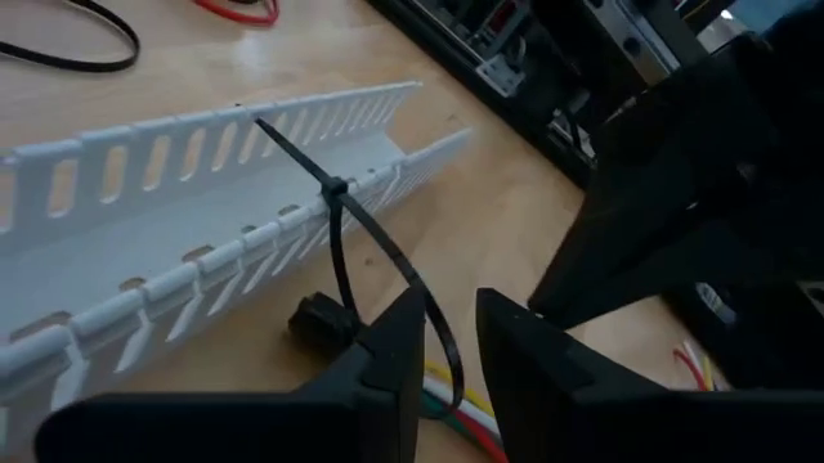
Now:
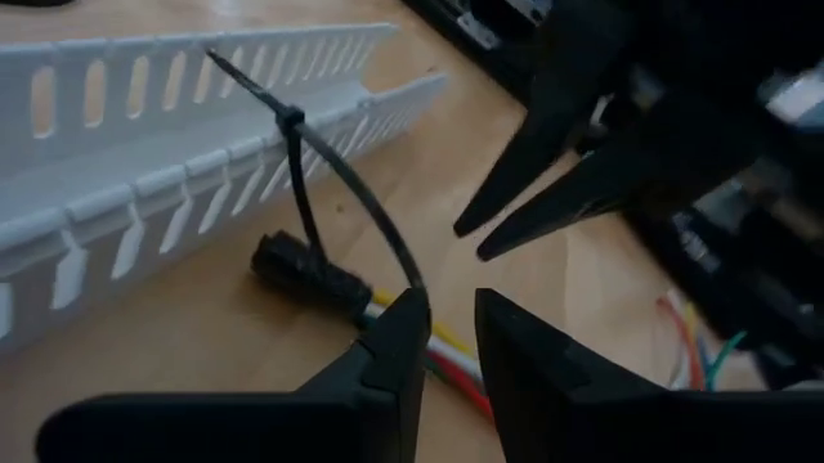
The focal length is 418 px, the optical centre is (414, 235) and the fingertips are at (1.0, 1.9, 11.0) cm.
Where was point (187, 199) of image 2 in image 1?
[241, 270]
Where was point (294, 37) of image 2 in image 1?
[332, 101]
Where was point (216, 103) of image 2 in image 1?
[258, 162]
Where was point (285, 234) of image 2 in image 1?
[321, 296]
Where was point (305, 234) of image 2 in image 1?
[341, 297]
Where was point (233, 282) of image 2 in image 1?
[269, 339]
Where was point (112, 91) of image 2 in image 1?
[171, 160]
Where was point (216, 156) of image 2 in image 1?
[269, 228]
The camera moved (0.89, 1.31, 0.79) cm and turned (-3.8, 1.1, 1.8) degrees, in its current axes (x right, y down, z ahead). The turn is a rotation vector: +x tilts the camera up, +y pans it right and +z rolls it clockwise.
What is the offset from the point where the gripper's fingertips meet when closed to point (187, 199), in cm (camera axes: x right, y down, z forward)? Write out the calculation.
Same point in image 1: (241, 270)
Lens distortion: small
With the camera's turn undone = (241, 270) rotated by (3.8, -1.1, -1.8) degrees = (233, 248)
Shift in y = 248 - 199 = 49 px
Pixels from centre = 248 - 235 = 13 px
Depth = (focal length * move down - pixels from centre * move ahead) / shift = (418 * 1.31 - 13 * 0.79) / 49 = (547.58 - 10.27) / 49 = 537.31 / 49 = 11.0 cm
Right of the camera = (x - centre x) * depth / focal length = (187 - 414) * 11.0 / 418 = -6.0 cm
Down from the camera = (y - centre y) * depth / focal length = (199 - 235) * 11.0 / 418 = -0.9 cm
Offset = (right, down, depth) - fingertips = (-6.0, -0.9, 11.0) - (1.0, 1.9, 11.0) = (-7.0, -2.8, 0.0) cm
Between the fingers? no
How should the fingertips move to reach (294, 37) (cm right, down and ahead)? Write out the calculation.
Same point in image 1: (332, 101)
Lens distortion: small
With the camera's turn undone = (332, 101) rotated by (3.8, -1.1, -1.8) degrees = (317, 72)
Shift in y = 72 - 37 = 35 px
Pixels from centre = 72 - 235 = -163 px
Depth = (focal length * move down - pixels from centre * move ahead) / shift = (418 * 1.31 - (-163) * 0.79) / 35 = (547.58 - (-128.77)) / 35 = 676.35 / 35 = 19.3 cm
Right of the camera = (x - centre x) * depth / focal length = (294 - 414) * 19.3 / 418 = -5.5 cm
Down from the camera = (y - centre y) * depth / focal length = (37 - 235) * 19.3 / 418 = -9.1 cm
Offset = (right, down, depth) - fingertips = (-5.5, -9.1, 19.3) - (1.0, 1.9, 11.0) = (-6.5, -11.0, 8.3) cm
Between the fingers? no
